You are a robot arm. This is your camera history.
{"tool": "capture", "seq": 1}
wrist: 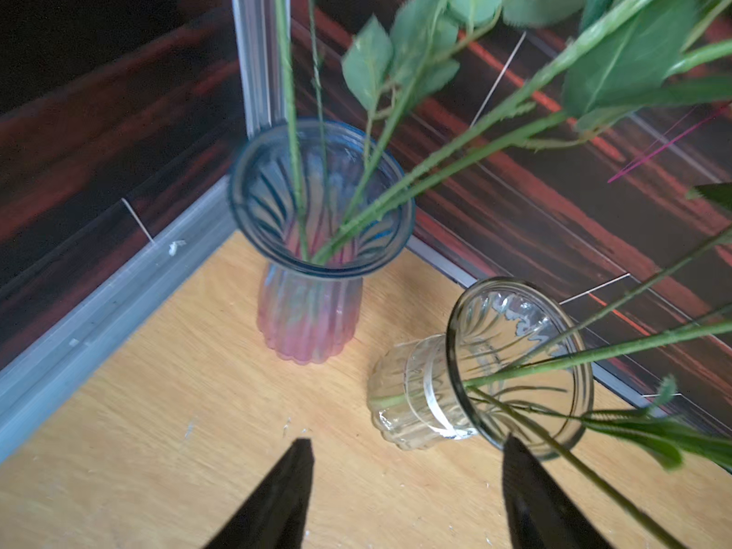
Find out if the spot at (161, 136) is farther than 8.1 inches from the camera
Yep

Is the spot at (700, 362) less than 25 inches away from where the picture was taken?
Yep

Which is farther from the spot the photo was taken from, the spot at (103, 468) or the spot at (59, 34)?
The spot at (103, 468)

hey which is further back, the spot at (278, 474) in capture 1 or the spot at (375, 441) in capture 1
The spot at (375, 441) in capture 1

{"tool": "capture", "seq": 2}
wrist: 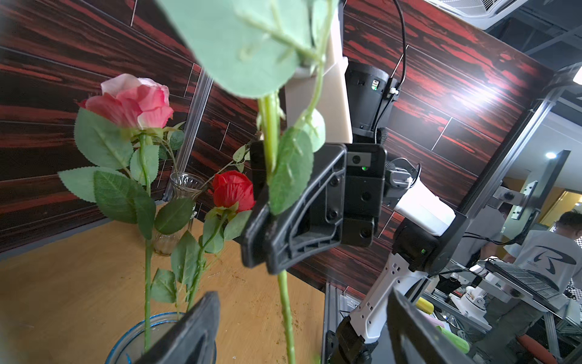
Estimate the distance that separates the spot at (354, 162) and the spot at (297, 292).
26 inches

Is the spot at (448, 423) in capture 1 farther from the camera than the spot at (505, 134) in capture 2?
Nope

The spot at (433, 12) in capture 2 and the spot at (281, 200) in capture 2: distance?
32 inches

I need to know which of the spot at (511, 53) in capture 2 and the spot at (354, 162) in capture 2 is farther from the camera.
The spot at (511, 53) in capture 2

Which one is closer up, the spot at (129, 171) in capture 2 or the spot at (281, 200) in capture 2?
The spot at (281, 200) in capture 2

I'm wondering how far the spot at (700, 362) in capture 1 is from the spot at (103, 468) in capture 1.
24 inches

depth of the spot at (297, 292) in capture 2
28 inches

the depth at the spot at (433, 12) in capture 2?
24 inches

